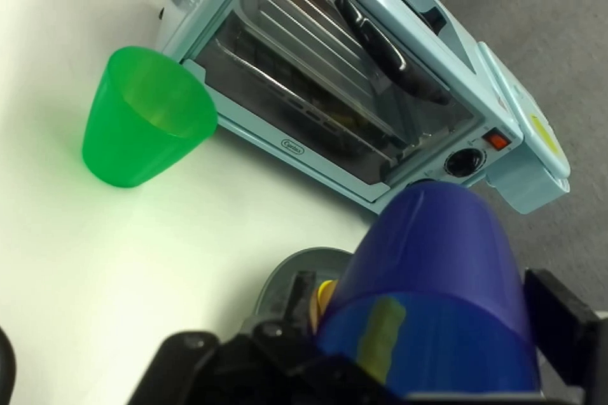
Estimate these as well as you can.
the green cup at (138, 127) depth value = 30 cm.
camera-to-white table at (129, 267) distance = 32 cm.
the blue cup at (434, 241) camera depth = 15 cm.
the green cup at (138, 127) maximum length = 10 cm.
